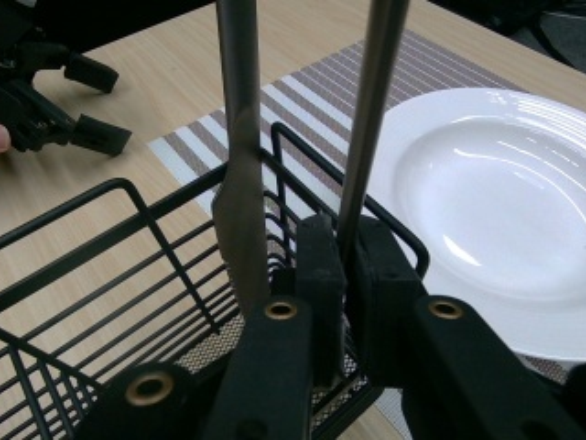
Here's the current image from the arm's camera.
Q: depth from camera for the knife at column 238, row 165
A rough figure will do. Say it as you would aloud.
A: thirteen centimetres
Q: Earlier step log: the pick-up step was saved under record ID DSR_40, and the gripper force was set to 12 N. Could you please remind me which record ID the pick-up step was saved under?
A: The pick-up step was saved under record ID DSR_40.
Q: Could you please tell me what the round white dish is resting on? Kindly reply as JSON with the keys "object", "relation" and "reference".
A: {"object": "white plate", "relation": "on", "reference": "striped placemat"}
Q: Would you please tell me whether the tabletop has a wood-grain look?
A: Yes, it does.
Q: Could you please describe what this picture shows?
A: A black robotic gripper holds a thin metal utensil over a black wire basket, with a knife beside it and a white plate on a striped placemat on a wooden table.
